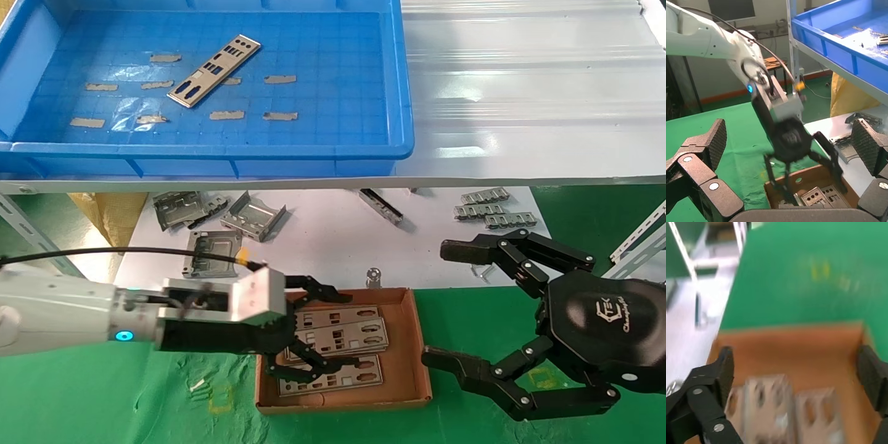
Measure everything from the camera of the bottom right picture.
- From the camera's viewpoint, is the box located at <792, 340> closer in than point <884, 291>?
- yes
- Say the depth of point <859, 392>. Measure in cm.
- 28.2 centimeters
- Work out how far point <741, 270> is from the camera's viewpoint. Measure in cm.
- 48.3 centimeters
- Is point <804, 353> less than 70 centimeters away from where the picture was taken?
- yes
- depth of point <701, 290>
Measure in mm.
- 663 millimeters
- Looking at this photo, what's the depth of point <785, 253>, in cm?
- 50.5 centimeters
